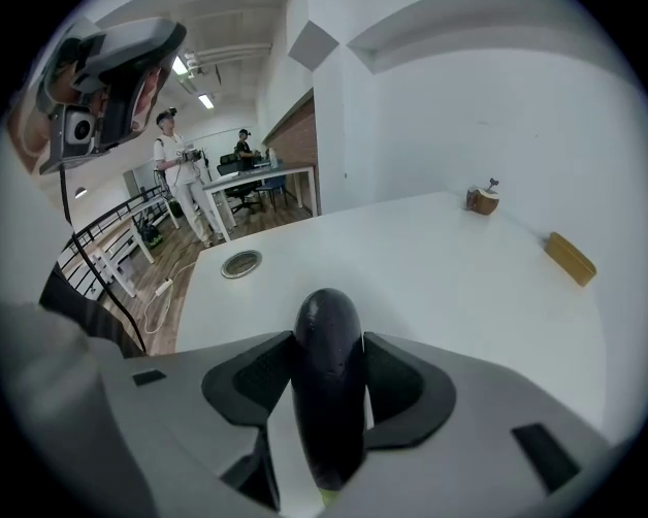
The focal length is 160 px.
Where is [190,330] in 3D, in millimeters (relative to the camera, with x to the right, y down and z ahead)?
(-160, 86, 144)

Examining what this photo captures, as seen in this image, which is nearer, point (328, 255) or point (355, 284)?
point (355, 284)

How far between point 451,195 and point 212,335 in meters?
0.75

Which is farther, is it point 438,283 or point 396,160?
point 396,160

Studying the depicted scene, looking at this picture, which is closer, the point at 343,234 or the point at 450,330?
the point at 450,330

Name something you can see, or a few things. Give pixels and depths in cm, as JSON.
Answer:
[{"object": "grommet", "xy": [240, 265], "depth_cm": 23.1}, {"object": "eggplant", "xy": [328, 315], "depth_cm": 9.9}, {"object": "desk", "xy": [429, 263], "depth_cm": 20.4}]

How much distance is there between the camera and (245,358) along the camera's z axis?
6.4 centimetres

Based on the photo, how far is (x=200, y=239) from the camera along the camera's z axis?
221.9 cm

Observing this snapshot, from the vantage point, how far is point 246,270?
220mm

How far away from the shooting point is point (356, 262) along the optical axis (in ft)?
0.72

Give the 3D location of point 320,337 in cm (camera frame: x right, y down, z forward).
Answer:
(-0.2, 4.9, 9.0)

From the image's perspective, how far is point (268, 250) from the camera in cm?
26.1

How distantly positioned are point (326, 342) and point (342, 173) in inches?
38.09

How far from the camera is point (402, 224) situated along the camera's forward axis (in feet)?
0.99

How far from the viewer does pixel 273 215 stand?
266.2cm

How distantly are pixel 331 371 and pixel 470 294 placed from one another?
19.8 centimetres

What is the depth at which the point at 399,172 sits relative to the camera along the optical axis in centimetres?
69.2

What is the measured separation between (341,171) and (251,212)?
2.63 m
